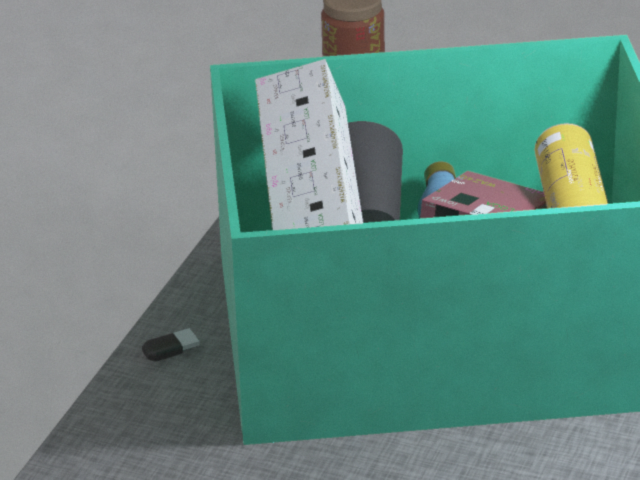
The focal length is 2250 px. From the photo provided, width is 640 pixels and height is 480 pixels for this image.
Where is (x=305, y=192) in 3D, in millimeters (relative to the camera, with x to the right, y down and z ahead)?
(-13, -41, 1958)

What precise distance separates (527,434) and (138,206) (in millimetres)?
1858

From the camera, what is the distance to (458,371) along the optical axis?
1979 millimetres

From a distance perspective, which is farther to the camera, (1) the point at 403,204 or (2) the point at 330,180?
(1) the point at 403,204

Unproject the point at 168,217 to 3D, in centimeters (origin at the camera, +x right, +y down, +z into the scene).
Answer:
(-25.2, -3.7, 374.9)

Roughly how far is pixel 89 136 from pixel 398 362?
6.839 feet

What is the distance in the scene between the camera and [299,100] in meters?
2.033

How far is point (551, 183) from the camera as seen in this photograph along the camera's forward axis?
203.0 cm

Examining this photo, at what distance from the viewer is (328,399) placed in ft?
6.500

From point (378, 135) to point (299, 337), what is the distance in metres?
0.242

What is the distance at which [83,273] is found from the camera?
361.7 centimetres

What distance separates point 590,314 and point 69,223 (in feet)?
6.233

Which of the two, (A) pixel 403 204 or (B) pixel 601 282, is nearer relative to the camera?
(B) pixel 601 282

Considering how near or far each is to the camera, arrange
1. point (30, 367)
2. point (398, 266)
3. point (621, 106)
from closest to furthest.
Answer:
point (398, 266) < point (621, 106) < point (30, 367)

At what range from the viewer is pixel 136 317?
3.512 metres

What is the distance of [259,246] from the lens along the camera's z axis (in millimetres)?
1885

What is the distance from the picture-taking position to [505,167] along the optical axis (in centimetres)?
221.4
